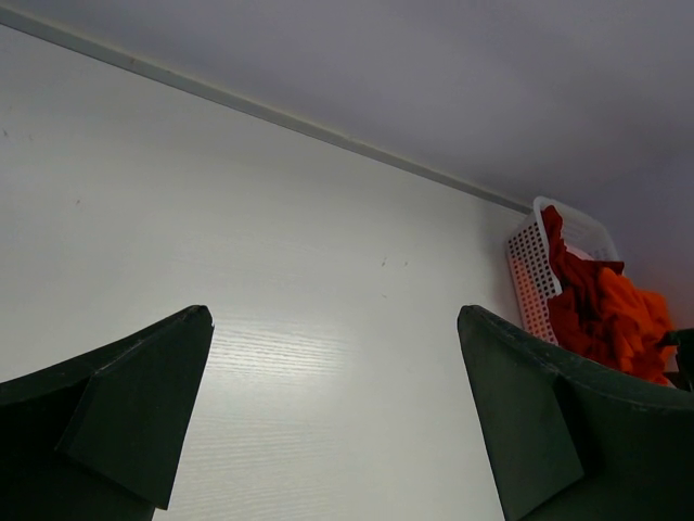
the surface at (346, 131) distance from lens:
71 centimetres
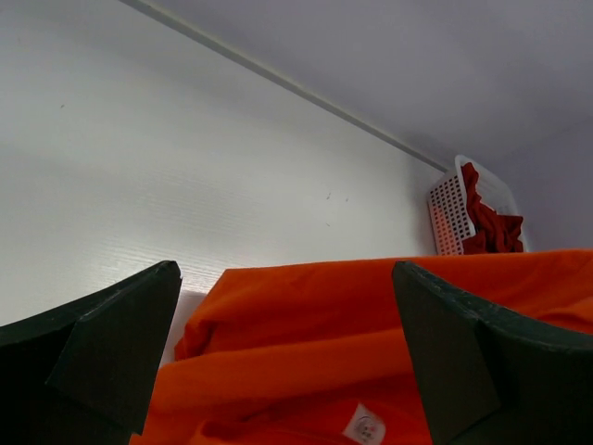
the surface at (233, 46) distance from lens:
61 centimetres
